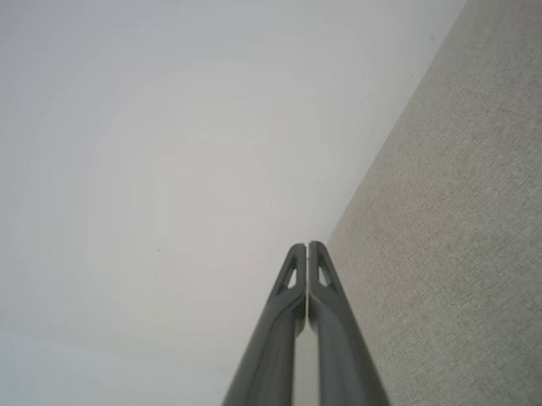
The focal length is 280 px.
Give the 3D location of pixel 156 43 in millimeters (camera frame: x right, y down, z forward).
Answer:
(-185, -259, 489)

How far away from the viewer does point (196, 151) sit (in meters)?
0.552

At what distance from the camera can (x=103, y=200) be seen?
605 mm

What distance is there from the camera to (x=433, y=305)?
0.178 m

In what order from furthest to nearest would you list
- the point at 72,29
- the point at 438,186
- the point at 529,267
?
the point at 72,29
the point at 438,186
the point at 529,267

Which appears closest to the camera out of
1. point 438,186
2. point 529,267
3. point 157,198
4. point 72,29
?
point 529,267

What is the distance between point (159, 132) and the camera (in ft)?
1.770

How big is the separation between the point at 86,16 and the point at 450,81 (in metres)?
0.532

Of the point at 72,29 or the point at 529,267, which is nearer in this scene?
the point at 529,267

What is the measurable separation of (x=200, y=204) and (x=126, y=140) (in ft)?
0.575

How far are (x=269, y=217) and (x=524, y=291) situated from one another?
19.91 inches

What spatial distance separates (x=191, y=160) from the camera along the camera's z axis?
0.558m

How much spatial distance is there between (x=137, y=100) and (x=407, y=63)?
1.627 feet

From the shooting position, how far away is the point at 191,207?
0.600m

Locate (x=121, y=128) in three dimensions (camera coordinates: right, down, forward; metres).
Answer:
(-0.268, -0.133, 0.544)

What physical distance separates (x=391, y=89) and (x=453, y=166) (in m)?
0.393

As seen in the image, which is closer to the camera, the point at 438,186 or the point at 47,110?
the point at 438,186

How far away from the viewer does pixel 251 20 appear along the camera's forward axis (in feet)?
1.632

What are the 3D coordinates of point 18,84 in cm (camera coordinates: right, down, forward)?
(-41.8, -19.6, 50.6)

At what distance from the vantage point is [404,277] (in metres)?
0.217

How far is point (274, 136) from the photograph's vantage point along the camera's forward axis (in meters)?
0.554

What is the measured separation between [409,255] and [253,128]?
40.0 centimetres

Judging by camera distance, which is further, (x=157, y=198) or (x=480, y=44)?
(x=157, y=198)
